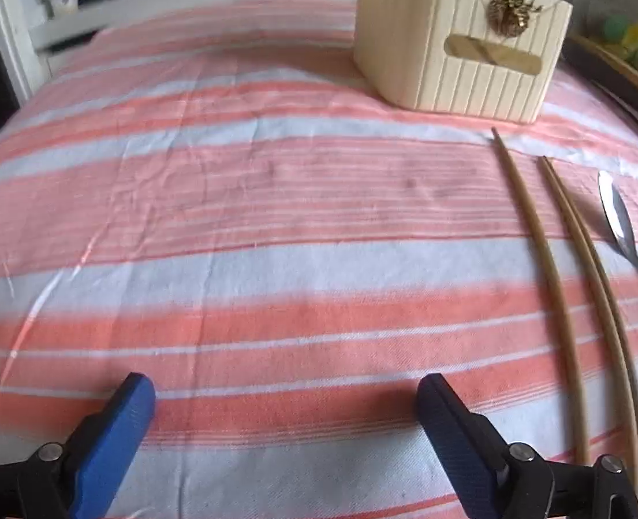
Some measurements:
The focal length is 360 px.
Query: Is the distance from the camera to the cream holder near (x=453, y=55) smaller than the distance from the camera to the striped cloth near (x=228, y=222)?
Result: no
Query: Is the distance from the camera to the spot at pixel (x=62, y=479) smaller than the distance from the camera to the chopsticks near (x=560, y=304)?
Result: yes
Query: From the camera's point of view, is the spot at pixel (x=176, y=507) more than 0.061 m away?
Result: yes
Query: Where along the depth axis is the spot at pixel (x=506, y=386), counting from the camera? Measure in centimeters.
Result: 11.7 cm
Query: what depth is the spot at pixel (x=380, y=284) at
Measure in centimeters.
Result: 14.2 cm
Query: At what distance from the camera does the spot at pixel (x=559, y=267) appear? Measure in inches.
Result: 6.2 in
